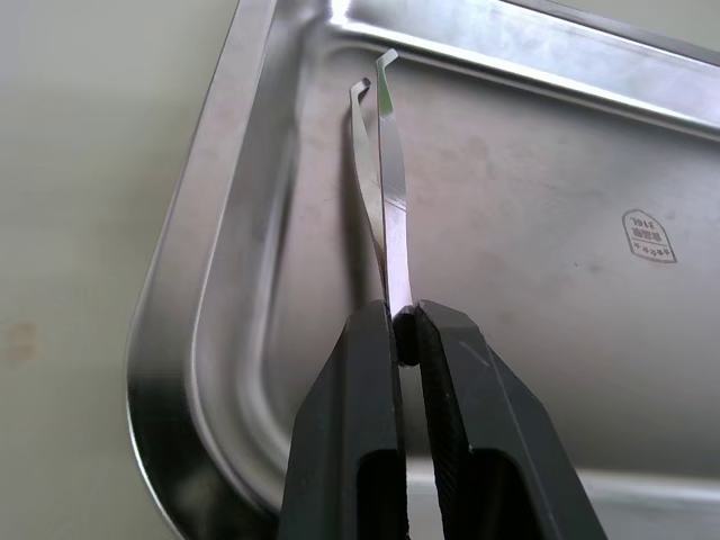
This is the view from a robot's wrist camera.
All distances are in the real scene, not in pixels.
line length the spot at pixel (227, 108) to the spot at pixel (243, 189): 0.021 m.
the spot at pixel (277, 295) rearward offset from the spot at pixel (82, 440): 0.023 m.
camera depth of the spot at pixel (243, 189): 0.118 m.
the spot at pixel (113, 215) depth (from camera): 0.124 m.
